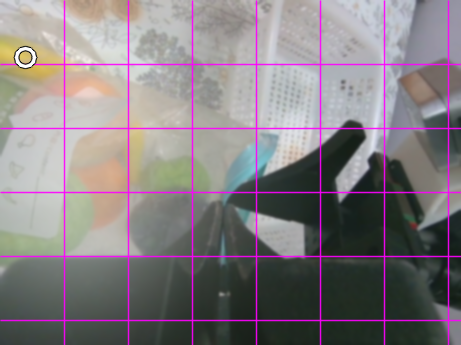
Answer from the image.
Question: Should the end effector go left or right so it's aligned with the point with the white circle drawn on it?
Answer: Left

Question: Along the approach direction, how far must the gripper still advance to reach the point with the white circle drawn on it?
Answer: Approx. 134mm

